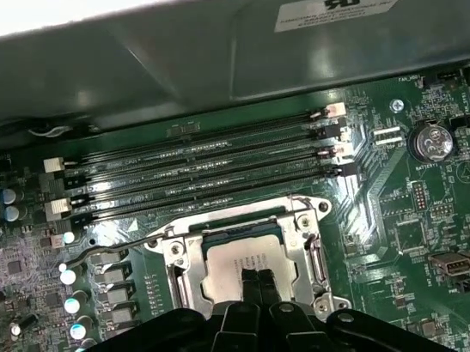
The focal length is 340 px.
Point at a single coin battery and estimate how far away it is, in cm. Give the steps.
Location: (431, 143)
Opposite edges: (414, 127), (445, 157)
Apparent size = sqrt((445 - 414)**2 + (157 - 127)**2) = 43 px
True size ~ 2.3 cm
Depth = focal length * true size / apparent size = 340 * 2.3 / 43 = 18.2 cm
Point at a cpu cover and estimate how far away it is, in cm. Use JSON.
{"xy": [306, 258], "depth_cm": 17.9}
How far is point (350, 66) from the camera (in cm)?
15.2
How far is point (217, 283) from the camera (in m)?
0.176
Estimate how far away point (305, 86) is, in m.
0.181
